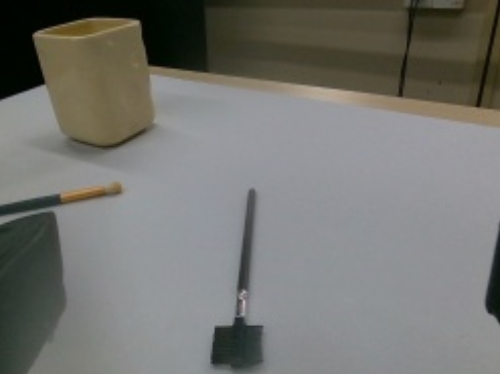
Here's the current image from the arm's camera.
Operator: If I'm facing the camera, should I look to my right or left of the cup to find the black comb-headed brush at (235, 350)?
a) left
b) right
Robot: a)
Operator: A rangefinder aimed at the black comb-headed brush at (235, 350) accidentally measured the gold-handled brush at (84, 193) instead. Is the resulting reading for the black comb-headed brush at (235, 350) too high or too low?
a) too low
b) too high
Robot: b)
Operator: Would it be a mistake to say the cup is farther from the camera than the black comb-headed brush at (235, 350)?
a) no
b) yes
Robot: a)
Operator: If this shot were displayed unmirrored, unlike a selfie preview, is the gold-handled brush at (84, 193) on the right or left of the black comb-headed brush at (235, 350)?
a) left
b) right
Robot: a)
